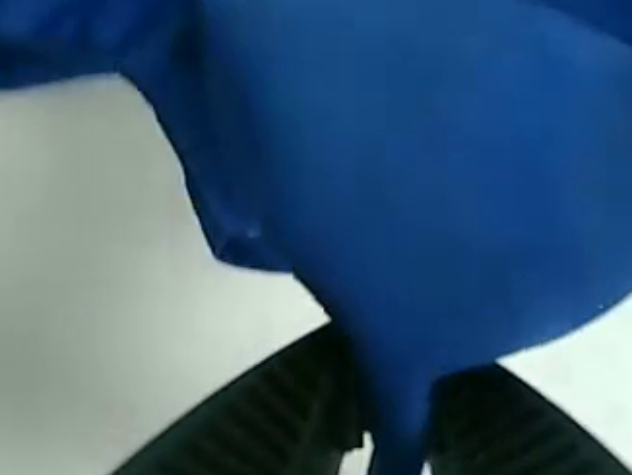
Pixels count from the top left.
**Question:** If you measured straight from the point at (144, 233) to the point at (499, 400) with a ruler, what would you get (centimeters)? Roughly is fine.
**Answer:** I'd say 15 cm.

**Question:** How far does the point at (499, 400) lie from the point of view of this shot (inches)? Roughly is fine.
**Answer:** The point at (499, 400) sits about 5 in away.

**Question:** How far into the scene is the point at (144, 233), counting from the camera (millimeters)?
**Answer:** Roughly 250 mm.

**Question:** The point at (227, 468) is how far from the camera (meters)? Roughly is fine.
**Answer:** The point at (227, 468) sits about 0.10 m away.

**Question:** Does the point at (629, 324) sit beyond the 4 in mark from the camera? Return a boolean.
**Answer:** true

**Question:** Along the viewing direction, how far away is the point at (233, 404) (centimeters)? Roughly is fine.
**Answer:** Around 11 cm.

